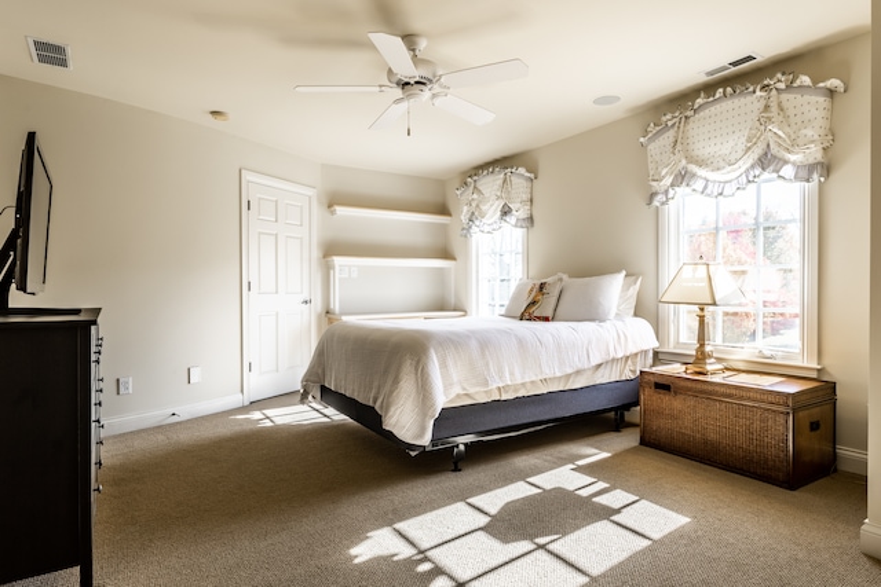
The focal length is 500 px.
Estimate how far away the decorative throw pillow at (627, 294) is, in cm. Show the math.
Endpoints: (633, 275), (623, 318)
Physical size ≈ 34.7 cm
Size in the image = √((633 − 623)² + (318 − 275)²) = 44 px
Depth = focal length × physical size / size in the image = 500 × 34.7 / 44 = 394.3 cm
